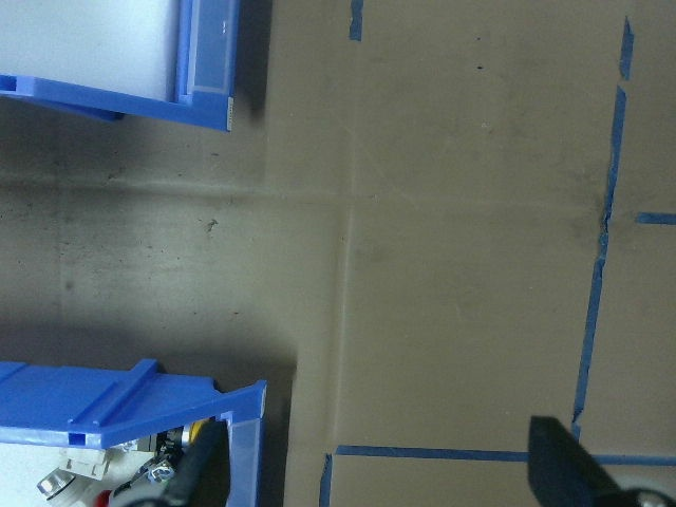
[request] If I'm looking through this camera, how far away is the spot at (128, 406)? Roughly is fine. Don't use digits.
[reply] Three hundred sixty-one millimetres
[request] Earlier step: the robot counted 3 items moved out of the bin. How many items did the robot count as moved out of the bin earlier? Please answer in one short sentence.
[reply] The robot counted 3 items moved out of the bin.
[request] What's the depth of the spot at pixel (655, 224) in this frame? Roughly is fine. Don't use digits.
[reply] Four hundred thirty-nine millimetres
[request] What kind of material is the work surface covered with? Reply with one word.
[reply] Cardboard
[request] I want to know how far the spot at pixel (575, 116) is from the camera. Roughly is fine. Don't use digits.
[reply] Four hundred twenty-two millimetres
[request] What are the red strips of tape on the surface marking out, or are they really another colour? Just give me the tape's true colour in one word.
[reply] Blue
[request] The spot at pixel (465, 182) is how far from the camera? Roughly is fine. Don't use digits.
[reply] Four hundred twenty-seven millimetres
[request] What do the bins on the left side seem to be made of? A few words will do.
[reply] Hard, shiny plastic
